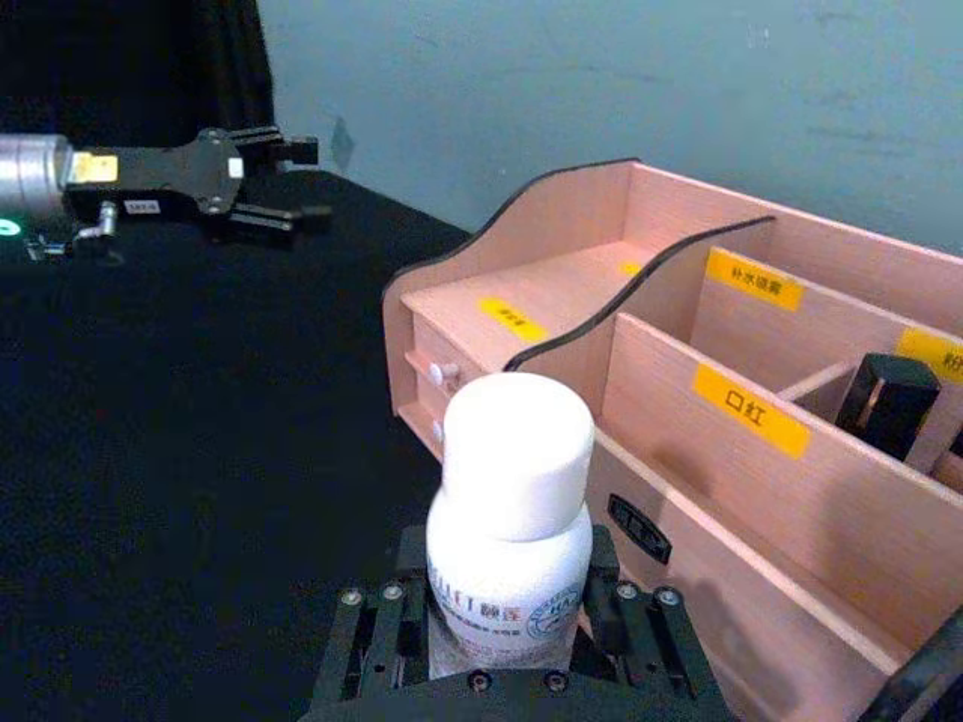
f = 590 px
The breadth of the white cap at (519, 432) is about 3.1 centimeters.
